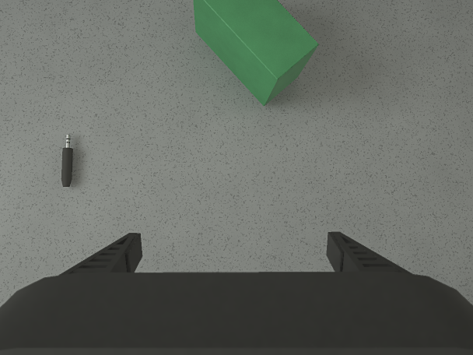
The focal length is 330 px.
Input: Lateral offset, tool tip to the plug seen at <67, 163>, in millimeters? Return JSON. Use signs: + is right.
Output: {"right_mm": -160}
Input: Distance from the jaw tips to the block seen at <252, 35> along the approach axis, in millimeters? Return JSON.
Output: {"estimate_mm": 170}
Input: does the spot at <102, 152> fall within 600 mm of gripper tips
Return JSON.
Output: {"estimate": true}
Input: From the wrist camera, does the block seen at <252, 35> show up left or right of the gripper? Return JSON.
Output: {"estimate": "right"}
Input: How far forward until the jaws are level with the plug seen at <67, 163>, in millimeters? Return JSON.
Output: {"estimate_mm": 176}
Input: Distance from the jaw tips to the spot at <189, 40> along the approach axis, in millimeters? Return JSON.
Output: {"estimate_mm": 245}
